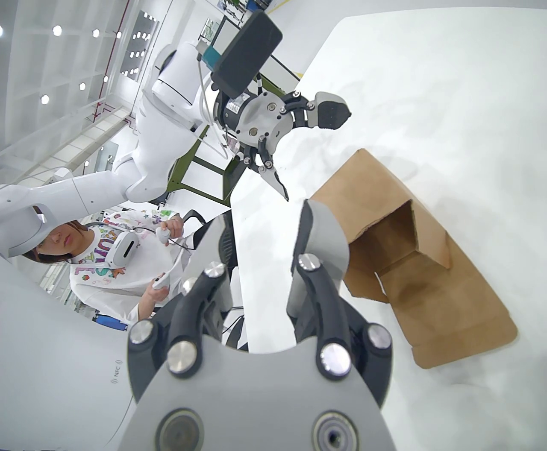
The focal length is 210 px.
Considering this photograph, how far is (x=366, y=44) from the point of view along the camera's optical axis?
349 millimetres

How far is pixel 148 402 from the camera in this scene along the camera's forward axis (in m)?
0.047

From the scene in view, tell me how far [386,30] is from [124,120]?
667.2cm

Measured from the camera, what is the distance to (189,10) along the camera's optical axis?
378.2 cm

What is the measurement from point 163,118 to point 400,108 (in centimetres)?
33.3

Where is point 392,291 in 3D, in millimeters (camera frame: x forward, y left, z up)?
(205, -126, -80)

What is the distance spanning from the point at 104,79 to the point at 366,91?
274.55 inches

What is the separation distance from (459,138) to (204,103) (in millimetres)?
301

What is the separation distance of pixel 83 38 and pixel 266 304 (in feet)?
20.822

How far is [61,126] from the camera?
421.2cm

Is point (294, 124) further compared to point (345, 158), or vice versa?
point (345, 158)

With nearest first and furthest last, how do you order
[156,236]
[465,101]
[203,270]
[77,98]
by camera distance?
[203,270] < [465,101] < [156,236] < [77,98]

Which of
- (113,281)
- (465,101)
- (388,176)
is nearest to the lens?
(388,176)

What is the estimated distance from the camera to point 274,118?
25.2cm

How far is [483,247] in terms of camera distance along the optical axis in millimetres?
156

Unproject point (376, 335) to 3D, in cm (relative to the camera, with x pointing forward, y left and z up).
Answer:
(6.5, -3.5, -4.0)

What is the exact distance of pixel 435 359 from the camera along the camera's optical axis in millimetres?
155

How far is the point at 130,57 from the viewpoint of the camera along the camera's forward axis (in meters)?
4.564

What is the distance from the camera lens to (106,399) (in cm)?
30.7

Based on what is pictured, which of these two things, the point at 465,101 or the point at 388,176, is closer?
the point at 388,176

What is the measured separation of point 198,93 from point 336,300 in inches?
11.90

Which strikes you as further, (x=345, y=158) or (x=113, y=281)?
(x=113, y=281)

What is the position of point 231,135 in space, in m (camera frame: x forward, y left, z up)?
(0.280, 0.055, 0.109)
